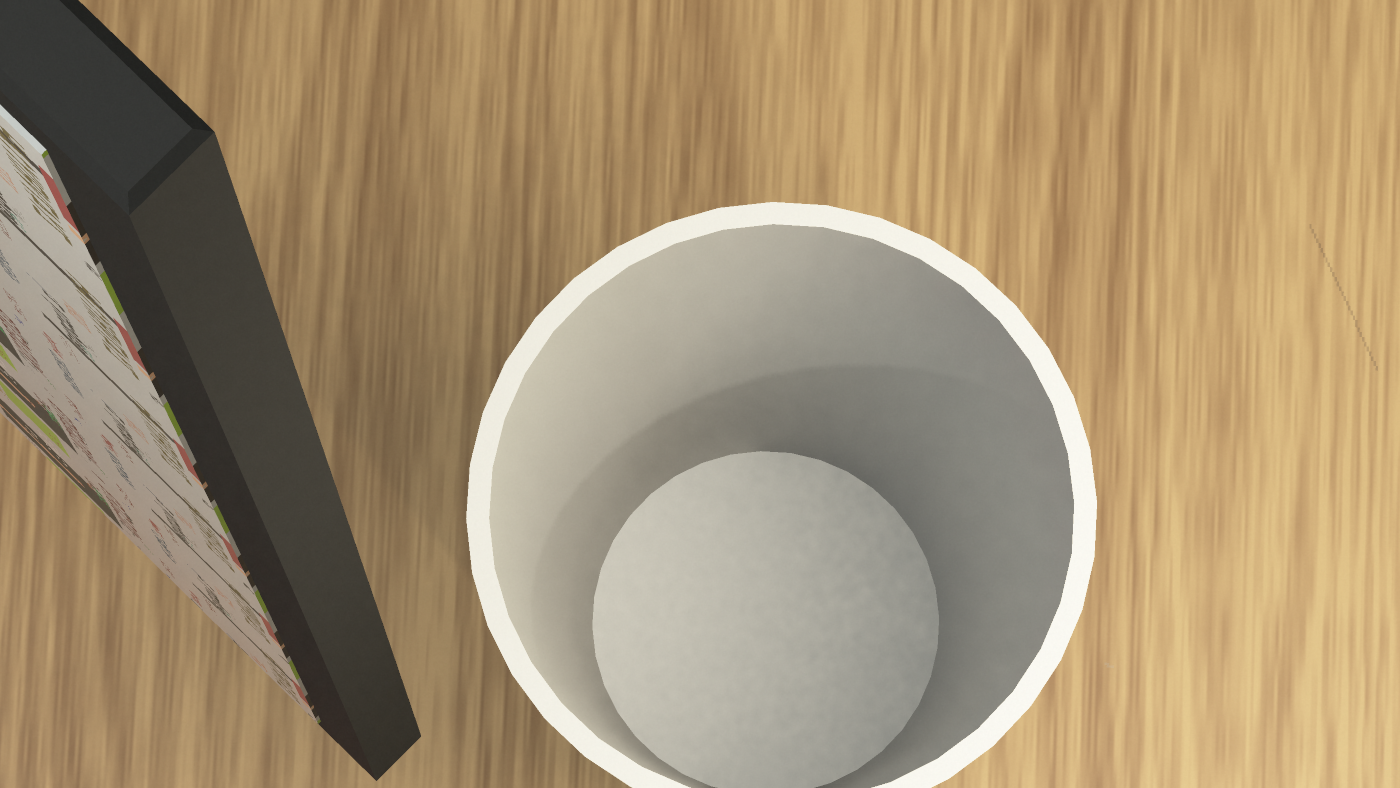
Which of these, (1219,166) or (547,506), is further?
(1219,166)

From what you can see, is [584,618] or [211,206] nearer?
[211,206]

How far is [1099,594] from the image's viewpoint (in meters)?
0.855

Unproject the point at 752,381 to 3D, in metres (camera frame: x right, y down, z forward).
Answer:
(0.008, -0.002, 0.819)

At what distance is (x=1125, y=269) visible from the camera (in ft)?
2.834

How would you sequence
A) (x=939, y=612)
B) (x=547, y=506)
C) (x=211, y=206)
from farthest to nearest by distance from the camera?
(x=939, y=612) > (x=547, y=506) > (x=211, y=206)

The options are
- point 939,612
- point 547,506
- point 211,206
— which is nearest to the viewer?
point 211,206

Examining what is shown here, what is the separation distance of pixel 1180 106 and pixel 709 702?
4.62 inches

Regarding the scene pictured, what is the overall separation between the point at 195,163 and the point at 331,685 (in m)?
0.249

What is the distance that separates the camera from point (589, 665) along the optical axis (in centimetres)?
83.4

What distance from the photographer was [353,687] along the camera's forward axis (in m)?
0.633

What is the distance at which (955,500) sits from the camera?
0.819 m

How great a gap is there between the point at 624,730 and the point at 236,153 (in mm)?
111

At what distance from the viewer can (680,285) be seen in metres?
0.768

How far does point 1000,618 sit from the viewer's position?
0.792 meters

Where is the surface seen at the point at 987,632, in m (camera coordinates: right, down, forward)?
(0.041, 0.034, 0.802)

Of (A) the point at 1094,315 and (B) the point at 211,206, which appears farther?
(A) the point at 1094,315

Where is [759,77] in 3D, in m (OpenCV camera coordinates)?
(0.009, -0.049, 0.869)

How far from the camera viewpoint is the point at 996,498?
0.794 meters

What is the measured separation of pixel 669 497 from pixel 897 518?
0.113ft

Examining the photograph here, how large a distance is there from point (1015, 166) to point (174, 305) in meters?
0.467

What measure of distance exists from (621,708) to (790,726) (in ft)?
0.083

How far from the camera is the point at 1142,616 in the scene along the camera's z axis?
854 mm
